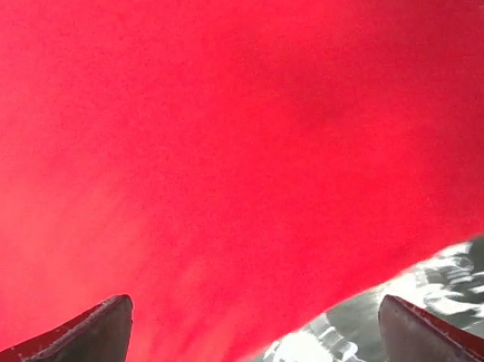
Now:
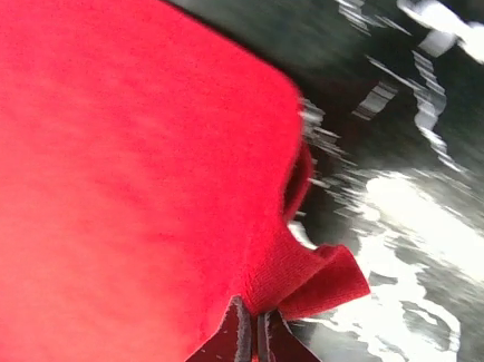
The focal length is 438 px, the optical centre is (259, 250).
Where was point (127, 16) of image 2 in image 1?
out of view
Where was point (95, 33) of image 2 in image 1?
out of view
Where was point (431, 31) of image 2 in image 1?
out of view
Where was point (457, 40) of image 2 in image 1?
out of view
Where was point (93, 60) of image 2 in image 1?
out of view
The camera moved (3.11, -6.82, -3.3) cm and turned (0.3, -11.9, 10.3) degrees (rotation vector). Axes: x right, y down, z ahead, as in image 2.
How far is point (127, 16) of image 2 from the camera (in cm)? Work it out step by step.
Match in image 1: out of view, so can't triangulate
Depth: about 18.3 cm
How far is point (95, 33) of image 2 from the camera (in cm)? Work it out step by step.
Match in image 1: out of view, so can't triangulate
Depth: about 19.4 cm
